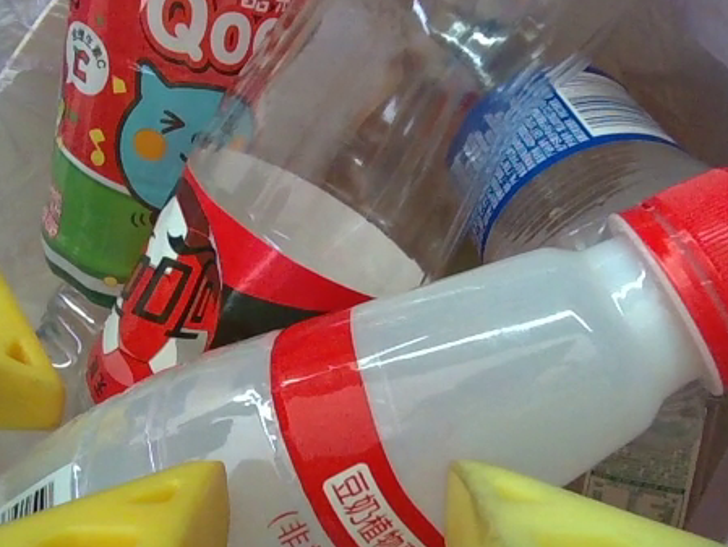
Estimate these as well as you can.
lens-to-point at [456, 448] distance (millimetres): 89
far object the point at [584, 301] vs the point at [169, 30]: point at [169, 30]
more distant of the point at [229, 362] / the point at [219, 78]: point at [219, 78]
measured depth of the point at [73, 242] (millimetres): 181
